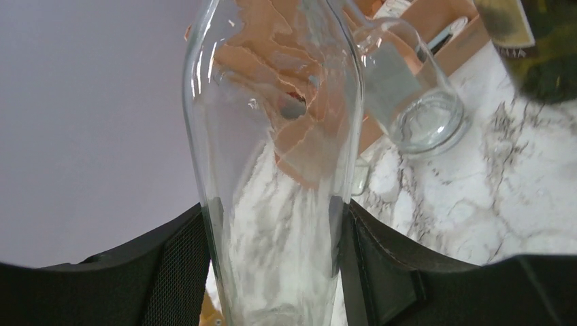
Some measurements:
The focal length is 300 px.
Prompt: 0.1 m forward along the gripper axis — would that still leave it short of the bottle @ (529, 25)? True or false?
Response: true

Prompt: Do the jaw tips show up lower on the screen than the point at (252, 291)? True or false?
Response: false

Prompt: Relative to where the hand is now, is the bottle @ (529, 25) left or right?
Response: right

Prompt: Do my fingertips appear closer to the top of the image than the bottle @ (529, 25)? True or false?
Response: false

